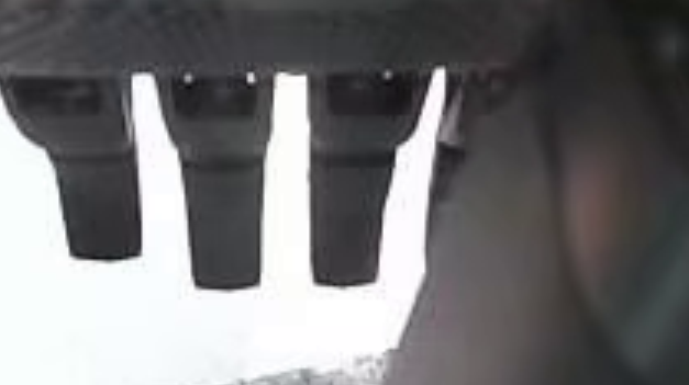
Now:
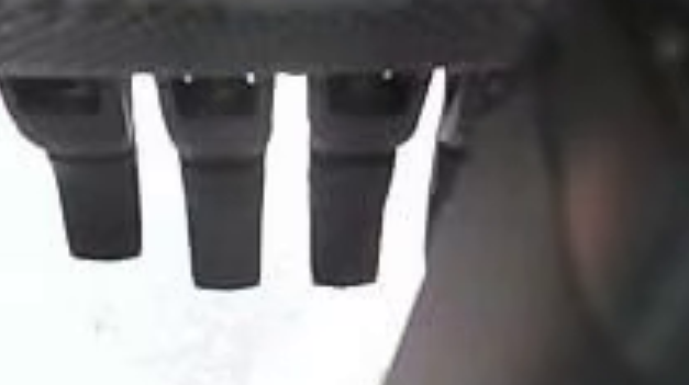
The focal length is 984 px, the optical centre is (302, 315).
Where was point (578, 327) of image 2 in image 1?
on the gripper
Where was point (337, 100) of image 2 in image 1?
on the gripper
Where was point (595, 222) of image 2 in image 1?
on the gripper
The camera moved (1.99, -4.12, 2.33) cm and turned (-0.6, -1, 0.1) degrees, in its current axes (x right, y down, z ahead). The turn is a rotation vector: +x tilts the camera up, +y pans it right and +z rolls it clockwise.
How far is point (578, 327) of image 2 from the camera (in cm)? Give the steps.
In image 1: it moves with the camera, so can't triangulate
Depth by eye ≈ 6.3 cm
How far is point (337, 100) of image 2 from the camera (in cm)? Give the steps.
In image 1: it moves with the camera, so can't triangulate
Depth by eye ≈ 14.0 cm
